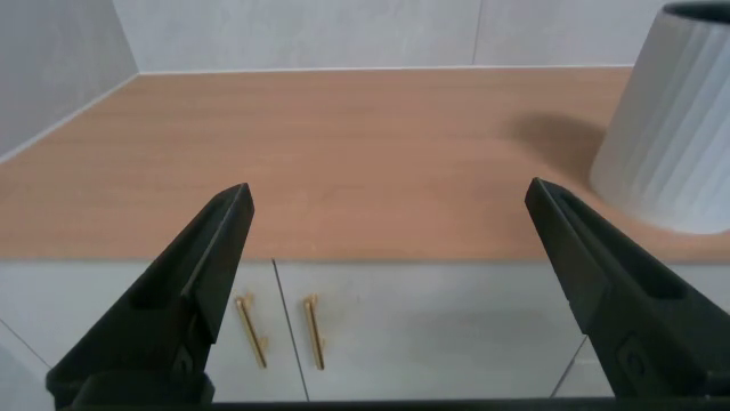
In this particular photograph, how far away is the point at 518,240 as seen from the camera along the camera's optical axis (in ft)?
1.216

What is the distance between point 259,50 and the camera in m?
0.838

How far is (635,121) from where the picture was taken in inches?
14.36

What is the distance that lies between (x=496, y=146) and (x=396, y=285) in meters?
0.264

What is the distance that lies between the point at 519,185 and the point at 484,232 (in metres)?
0.109

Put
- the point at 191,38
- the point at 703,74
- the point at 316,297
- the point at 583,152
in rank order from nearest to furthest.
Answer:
1. the point at 703,74
2. the point at 316,297
3. the point at 583,152
4. the point at 191,38

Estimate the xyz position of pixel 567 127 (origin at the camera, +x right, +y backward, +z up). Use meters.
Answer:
(0.327, -0.585, 0.133)

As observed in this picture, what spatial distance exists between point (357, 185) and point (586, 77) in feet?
2.096

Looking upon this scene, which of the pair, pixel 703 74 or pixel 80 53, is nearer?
pixel 703 74

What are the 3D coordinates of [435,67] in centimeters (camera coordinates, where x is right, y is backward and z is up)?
(16.7, -86.0, 33.3)

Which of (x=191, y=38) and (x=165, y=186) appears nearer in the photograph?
(x=165, y=186)

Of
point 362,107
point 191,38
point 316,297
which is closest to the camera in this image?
point 316,297

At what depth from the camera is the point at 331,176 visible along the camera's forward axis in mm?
479

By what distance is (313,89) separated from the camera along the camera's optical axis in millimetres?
757

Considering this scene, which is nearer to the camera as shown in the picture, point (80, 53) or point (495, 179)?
point (495, 179)

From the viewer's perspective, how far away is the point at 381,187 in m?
0.456

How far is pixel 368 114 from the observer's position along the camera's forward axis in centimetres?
64.4

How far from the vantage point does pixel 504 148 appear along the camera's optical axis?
20.87 inches

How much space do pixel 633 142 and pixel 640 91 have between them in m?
0.050

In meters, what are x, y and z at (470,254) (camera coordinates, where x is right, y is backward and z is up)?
(0.106, -0.366, -0.043)

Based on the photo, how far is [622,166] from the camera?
0.389 metres

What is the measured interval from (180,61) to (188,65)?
19 mm

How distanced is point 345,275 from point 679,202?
1.151 feet
